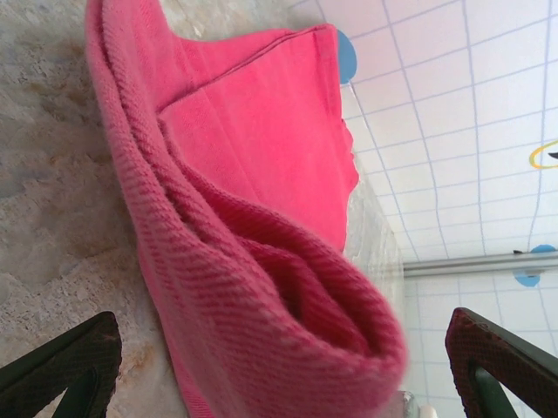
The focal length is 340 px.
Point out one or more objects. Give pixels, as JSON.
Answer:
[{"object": "loose roll", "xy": [288, 305]}]

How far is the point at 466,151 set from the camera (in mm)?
572

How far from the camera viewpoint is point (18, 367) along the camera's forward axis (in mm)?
64

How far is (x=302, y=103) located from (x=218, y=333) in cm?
30.3

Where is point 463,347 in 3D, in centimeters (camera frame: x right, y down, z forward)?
(4.7, 3.4, 8.6)

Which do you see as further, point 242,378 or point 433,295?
point 433,295

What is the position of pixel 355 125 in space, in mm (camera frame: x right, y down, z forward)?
(128, -143, 564)

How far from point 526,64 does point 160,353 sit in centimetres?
53.5

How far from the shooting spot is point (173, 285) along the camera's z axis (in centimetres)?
11.4

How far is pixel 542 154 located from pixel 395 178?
233mm

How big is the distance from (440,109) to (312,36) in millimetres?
252

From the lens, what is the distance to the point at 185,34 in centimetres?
23.3

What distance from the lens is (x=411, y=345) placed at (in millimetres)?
816

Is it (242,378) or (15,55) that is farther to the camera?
(15,55)

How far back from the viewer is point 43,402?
67 millimetres

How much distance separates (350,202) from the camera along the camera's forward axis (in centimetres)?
52.9

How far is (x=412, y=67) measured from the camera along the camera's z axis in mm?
466

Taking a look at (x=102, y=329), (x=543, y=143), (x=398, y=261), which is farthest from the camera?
(x=398, y=261)
